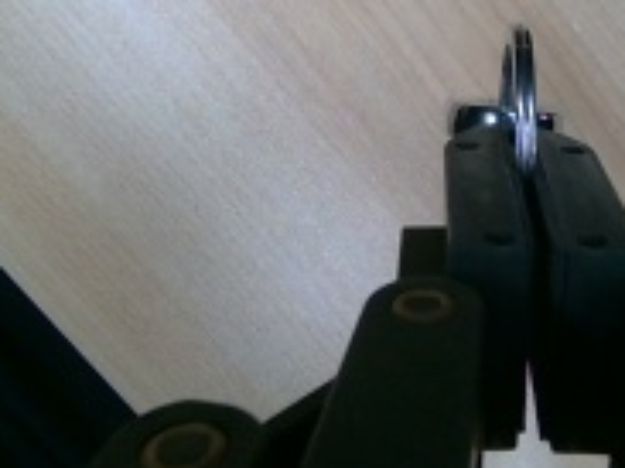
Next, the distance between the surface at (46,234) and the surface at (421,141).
Between the surface at (46,234) and the surface at (421,141), the distance is 10.5cm.
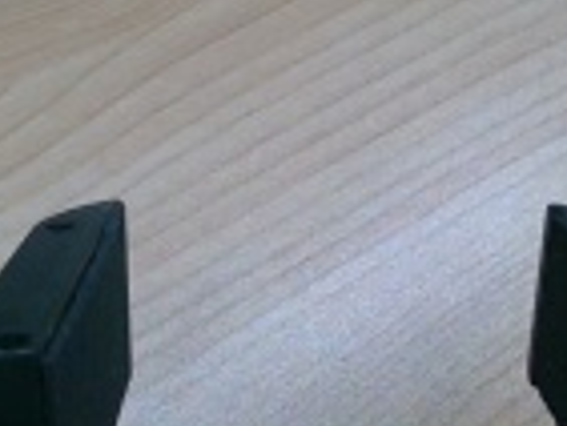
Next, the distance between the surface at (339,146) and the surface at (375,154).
Between the surface at (339,146) and the surface at (375,154), the distance is 0.7cm.
